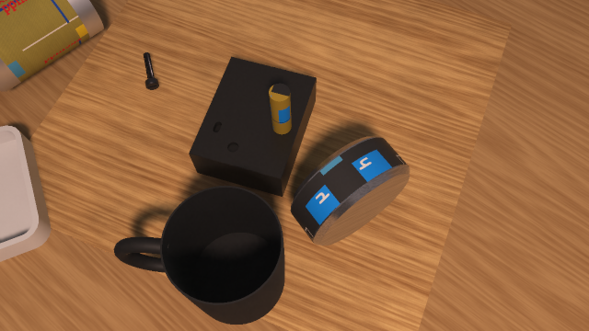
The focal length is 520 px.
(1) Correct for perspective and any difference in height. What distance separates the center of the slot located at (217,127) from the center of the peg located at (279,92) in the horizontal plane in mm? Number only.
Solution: 50
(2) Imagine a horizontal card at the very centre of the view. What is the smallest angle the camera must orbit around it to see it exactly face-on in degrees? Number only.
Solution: 25
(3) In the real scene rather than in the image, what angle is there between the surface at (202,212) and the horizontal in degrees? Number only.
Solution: 89
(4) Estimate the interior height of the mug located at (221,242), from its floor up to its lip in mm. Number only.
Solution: 86
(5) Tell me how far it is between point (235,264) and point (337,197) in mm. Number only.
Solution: 108
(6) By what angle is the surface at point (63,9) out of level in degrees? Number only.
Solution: 53
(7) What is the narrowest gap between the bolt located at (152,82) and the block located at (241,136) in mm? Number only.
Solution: 62
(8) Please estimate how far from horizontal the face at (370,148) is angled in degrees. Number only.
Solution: 24
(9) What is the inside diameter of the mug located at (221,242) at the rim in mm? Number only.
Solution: 70
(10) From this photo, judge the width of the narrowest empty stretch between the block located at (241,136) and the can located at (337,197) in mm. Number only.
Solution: 22
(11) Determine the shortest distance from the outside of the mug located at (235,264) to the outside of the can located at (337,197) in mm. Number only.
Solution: 18
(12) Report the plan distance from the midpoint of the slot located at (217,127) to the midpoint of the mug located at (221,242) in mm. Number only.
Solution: 109
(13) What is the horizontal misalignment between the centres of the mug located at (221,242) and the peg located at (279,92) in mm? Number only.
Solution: 112
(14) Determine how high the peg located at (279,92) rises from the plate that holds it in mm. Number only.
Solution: 48
